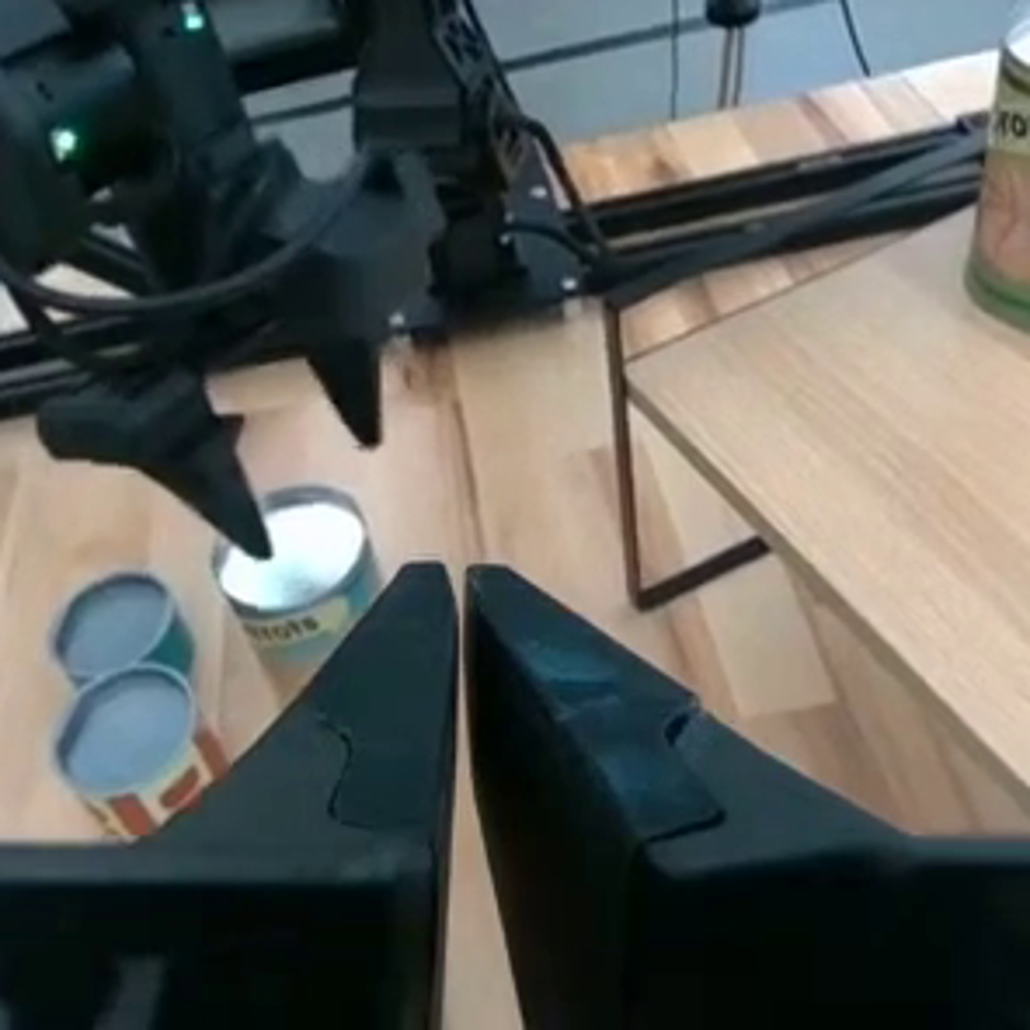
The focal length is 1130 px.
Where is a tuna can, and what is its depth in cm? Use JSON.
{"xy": [304, 593], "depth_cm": 45.5}
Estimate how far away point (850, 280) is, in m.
0.44
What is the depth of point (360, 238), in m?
0.38
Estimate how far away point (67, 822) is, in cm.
51.4
